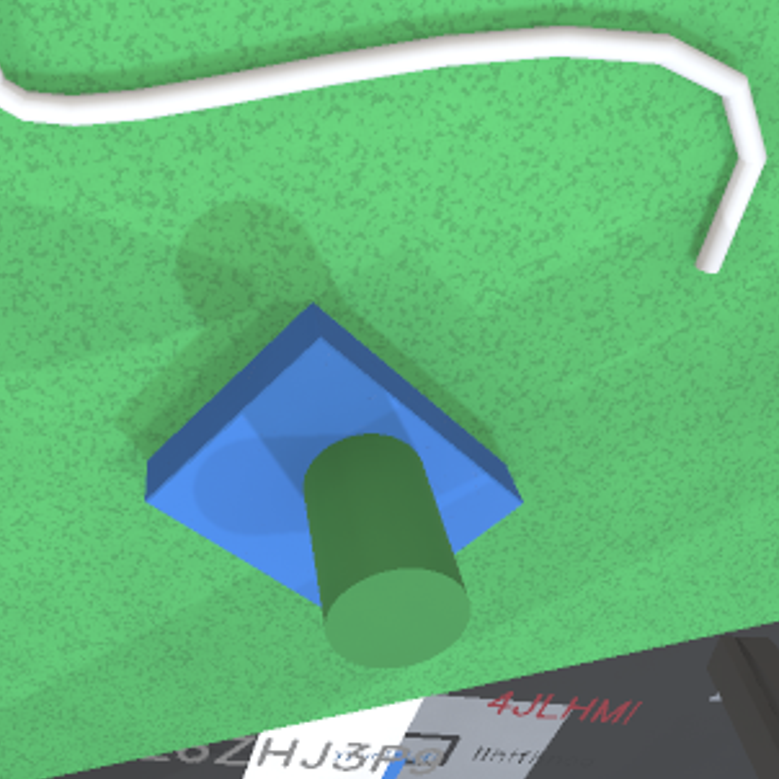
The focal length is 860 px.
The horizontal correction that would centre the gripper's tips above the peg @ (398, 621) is 4.5 cm.
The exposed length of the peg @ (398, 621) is 4.2 cm.
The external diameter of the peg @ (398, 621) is 2.9 cm.
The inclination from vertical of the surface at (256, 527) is 90 degrees.
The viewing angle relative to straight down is 36 degrees.
